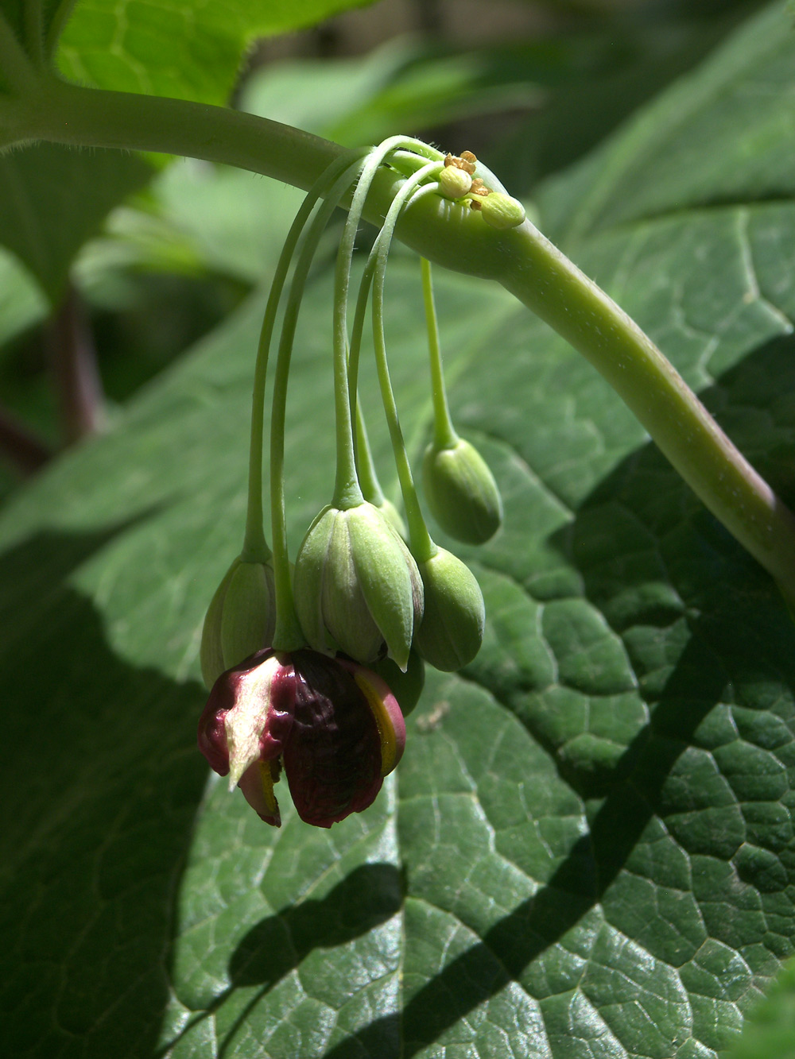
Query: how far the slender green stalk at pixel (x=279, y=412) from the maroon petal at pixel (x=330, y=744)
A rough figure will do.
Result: Around 5 centimeters.
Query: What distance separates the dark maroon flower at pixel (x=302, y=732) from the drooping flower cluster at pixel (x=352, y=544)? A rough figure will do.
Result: ~3 centimeters
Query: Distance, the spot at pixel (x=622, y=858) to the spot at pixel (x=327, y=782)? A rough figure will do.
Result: approx 6 centimeters
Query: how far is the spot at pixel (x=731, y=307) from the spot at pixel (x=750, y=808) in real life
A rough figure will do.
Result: ~11 centimeters
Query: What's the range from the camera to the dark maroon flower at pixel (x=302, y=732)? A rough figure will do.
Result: I'd say 21 centimeters.
